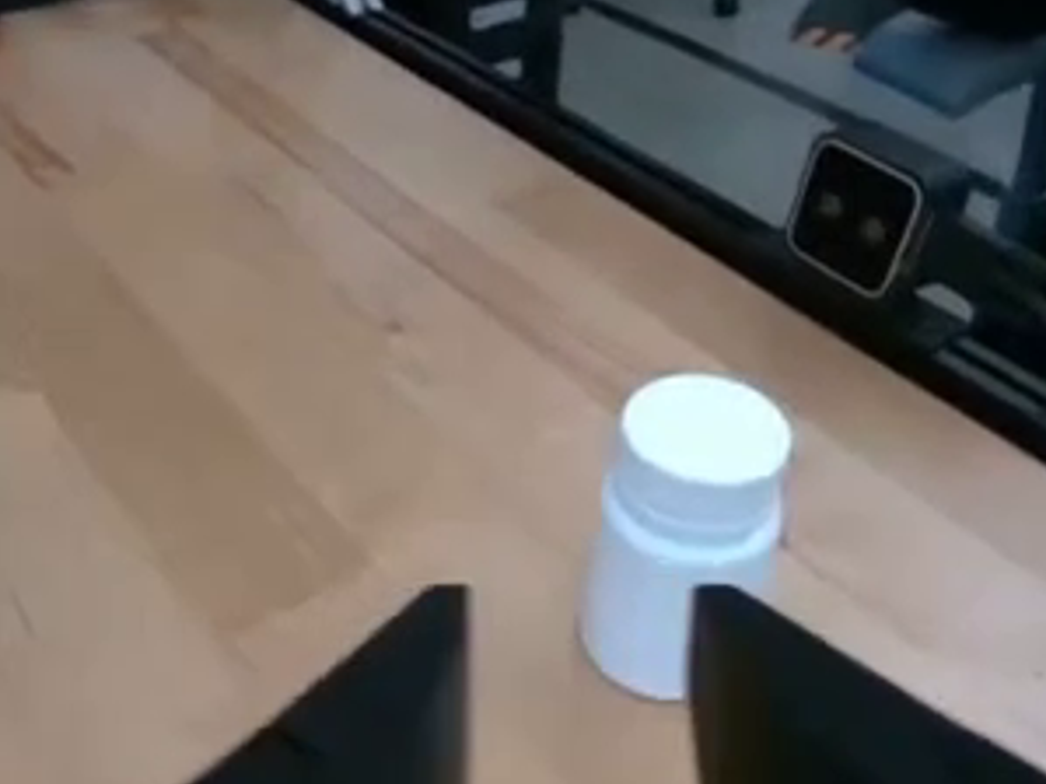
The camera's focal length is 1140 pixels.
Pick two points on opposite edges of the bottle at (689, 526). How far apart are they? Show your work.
Real size ≈ 7.6 cm
Edge pixels: (660, 696), (715, 379)
Apparent size = √((715 - 660)² + (696 - 379)²) = 322 px
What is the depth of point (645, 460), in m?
0.230
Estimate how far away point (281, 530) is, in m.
0.311
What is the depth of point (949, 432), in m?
0.346
